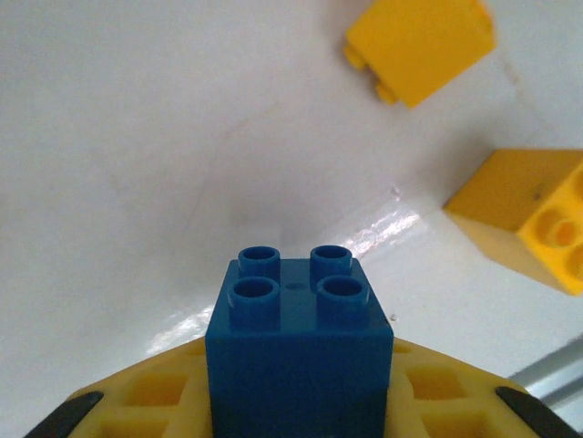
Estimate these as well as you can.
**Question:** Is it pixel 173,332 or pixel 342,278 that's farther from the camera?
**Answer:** pixel 173,332

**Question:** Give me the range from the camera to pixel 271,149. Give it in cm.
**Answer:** 12.2

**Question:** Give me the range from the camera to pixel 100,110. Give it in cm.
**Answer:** 11.1

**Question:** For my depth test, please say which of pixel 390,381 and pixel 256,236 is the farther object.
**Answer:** pixel 256,236

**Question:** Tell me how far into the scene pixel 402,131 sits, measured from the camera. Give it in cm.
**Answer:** 12.7

